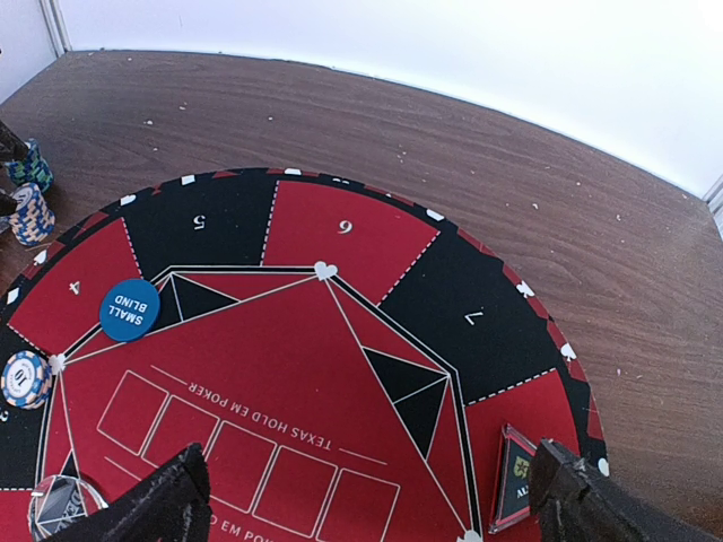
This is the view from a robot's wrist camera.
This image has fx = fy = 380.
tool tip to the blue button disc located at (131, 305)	22 centimeters
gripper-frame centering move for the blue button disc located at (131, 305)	left 17 centimeters, down 3 centimeters
